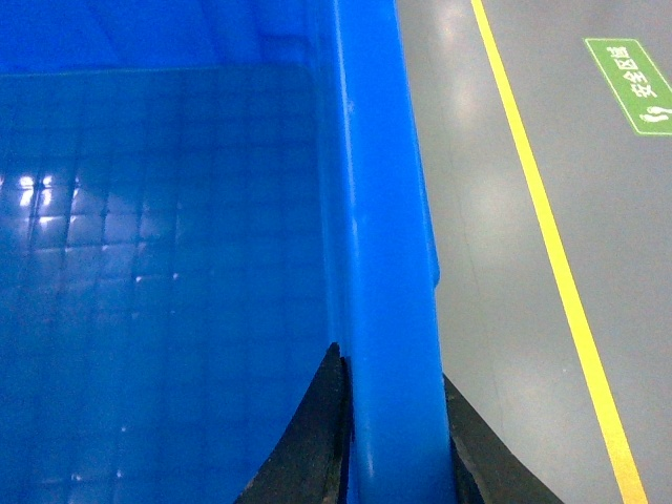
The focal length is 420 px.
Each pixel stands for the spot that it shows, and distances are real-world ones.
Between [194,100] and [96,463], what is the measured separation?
0.714ft

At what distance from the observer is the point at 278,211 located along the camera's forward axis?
0.835 feet

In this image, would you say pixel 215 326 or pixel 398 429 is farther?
pixel 215 326

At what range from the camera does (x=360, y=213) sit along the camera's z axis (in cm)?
8.1

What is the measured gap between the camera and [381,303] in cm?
7.7

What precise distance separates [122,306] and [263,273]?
0.262 feet

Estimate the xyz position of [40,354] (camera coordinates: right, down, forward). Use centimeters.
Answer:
(-16.3, 5.1, 22.5)

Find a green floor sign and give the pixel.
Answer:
(630, 85)

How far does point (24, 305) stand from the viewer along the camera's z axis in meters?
0.234

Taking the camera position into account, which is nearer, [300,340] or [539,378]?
[300,340]

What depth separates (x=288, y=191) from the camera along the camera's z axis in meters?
0.258

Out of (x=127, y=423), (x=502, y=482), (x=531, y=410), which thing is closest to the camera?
(x=502, y=482)

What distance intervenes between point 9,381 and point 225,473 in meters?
0.125

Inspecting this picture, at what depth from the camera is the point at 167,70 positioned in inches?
10.94

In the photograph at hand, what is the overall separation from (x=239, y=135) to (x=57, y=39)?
12.3cm

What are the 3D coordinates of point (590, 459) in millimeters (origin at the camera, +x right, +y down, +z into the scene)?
(635, 514, 1074)

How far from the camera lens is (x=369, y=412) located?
0.073 meters

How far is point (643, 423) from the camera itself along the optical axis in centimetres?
111.3
